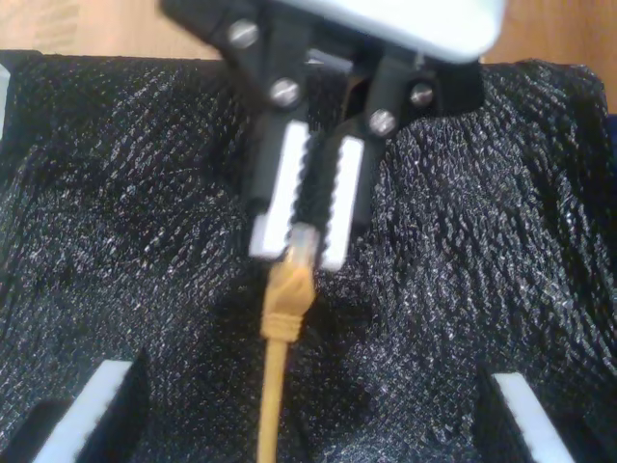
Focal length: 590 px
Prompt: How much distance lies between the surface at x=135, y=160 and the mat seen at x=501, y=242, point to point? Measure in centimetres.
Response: 30.7

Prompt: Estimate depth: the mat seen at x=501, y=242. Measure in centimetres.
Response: 48.2

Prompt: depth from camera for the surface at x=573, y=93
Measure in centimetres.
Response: 52.4

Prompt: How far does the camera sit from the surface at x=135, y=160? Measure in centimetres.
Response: 48.3

